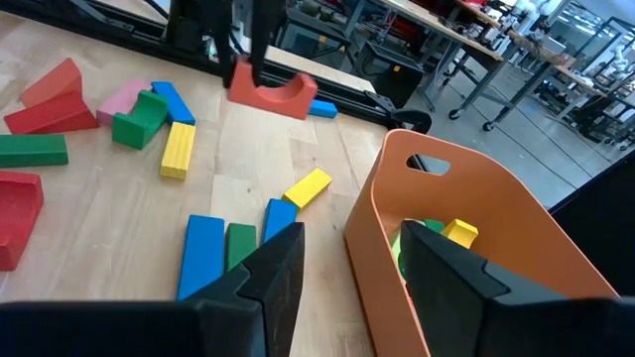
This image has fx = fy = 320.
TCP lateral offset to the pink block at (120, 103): Left by 21.4 centimetres.
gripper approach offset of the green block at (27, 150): 14.4 centimetres.
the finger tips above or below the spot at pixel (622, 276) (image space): Above.
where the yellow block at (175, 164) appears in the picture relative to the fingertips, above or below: Above.
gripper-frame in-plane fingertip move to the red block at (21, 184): Left by 21.3 centimetres, down by 2.3 centimetres.
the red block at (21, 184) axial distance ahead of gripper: 10.5 centimetres.
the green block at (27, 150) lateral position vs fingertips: Left by 23.8 centimetres.
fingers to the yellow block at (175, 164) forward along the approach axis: 19.1 centimetres.
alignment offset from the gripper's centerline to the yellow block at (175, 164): Left by 14.7 centimetres, down by 3.6 centimetres.
